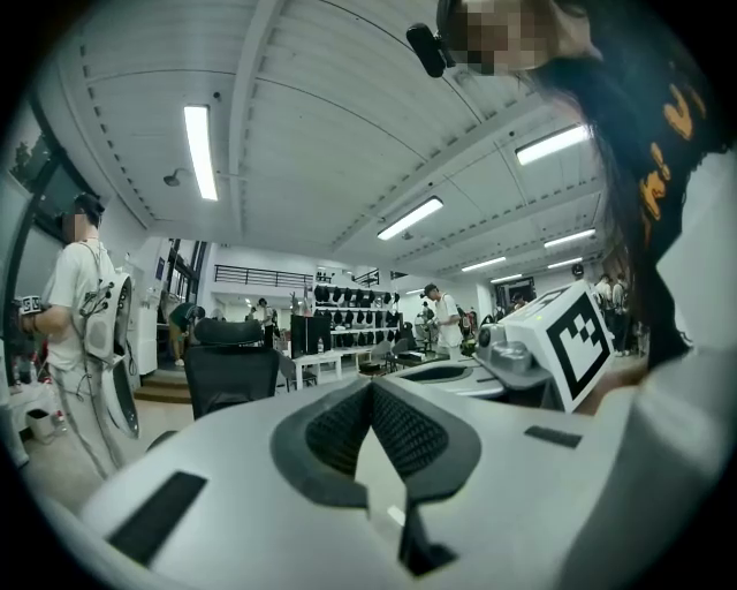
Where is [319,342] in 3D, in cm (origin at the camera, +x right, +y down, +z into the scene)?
(-61.1, 59.7, 203.7)

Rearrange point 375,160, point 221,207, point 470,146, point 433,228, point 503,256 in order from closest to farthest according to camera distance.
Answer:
1. point 470,146
2. point 375,160
3. point 221,207
4. point 433,228
5. point 503,256

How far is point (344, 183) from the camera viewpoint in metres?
1.973

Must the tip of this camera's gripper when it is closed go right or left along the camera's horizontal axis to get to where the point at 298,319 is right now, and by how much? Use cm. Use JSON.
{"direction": "left", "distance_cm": 80.0}

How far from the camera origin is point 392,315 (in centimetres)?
368.3

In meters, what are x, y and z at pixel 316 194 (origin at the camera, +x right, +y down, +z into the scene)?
(-0.727, -1.361, 2.122)

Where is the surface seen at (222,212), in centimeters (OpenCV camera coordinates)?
(-230.8, -128.5, 210.8)

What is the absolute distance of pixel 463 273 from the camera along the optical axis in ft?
15.850

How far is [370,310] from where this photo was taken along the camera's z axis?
3.407 metres

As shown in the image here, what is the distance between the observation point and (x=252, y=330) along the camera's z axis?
31.07 inches

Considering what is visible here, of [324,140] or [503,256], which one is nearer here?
[324,140]

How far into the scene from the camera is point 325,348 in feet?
6.978

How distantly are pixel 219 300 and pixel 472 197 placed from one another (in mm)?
8966

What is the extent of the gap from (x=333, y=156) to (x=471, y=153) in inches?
58.80

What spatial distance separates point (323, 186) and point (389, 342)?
2825 millimetres

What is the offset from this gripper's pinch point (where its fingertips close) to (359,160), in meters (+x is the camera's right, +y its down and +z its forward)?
(-0.115, -1.518, 1.524)

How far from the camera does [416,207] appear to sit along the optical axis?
2.013 m

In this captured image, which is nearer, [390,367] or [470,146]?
[470,146]

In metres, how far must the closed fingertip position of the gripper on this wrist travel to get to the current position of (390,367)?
3.008

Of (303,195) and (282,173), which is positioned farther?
(303,195)

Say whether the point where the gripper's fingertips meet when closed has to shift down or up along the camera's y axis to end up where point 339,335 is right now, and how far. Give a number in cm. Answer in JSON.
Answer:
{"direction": "down", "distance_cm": 69.3}

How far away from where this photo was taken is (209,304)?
521.9 cm

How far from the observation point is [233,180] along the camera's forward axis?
55.65 inches

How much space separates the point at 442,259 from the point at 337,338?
11.148 feet

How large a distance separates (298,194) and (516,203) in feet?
10.870

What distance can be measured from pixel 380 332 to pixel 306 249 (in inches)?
92.72

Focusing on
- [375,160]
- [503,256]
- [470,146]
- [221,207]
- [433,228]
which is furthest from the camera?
[503,256]
